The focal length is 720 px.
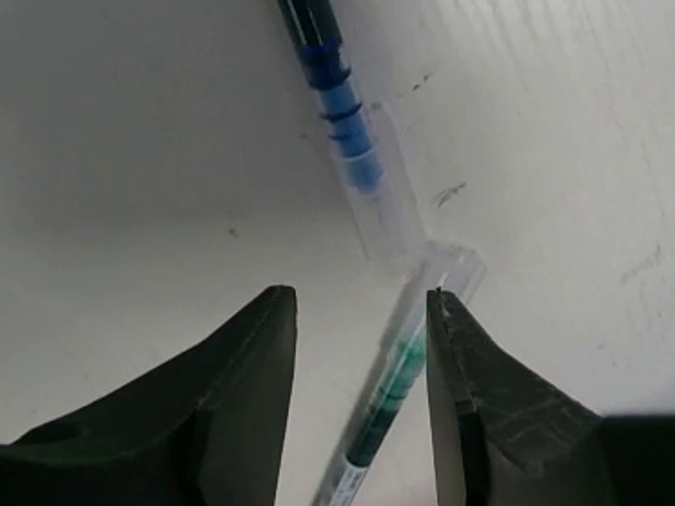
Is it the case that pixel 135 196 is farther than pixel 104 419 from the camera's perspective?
Yes

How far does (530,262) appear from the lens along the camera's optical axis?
0.190m

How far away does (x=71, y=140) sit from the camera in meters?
0.157

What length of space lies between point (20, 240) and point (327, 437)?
0.361 feet

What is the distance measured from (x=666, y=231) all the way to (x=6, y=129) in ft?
0.538

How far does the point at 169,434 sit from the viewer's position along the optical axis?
0.076 metres

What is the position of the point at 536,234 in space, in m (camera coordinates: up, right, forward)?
(0.005, 0.052, 0.184)

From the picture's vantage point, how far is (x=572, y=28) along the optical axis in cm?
14.9

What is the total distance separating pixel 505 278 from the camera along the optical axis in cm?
19.3

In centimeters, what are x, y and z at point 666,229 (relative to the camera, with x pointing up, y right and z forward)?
(0.6, 8.9, 18.7)

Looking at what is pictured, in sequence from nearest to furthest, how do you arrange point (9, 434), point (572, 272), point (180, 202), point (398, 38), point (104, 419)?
point (104, 419)
point (398, 38)
point (180, 202)
point (572, 272)
point (9, 434)

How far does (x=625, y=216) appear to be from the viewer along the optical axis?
18.3 centimetres

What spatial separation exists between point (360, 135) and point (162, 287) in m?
0.067

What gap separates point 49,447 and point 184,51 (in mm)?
98

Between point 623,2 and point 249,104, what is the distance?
0.272ft

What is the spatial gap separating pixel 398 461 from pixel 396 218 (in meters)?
0.101

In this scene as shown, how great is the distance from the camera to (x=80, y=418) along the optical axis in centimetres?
8.4

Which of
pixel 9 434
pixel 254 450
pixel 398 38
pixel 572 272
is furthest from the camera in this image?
pixel 9 434

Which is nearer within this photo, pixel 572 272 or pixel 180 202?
pixel 180 202

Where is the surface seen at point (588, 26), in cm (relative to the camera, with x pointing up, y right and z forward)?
(4.9, 5.4, 14.9)

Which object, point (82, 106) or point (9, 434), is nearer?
point (82, 106)

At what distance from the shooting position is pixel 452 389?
3.82 inches

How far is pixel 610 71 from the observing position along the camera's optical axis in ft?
0.511
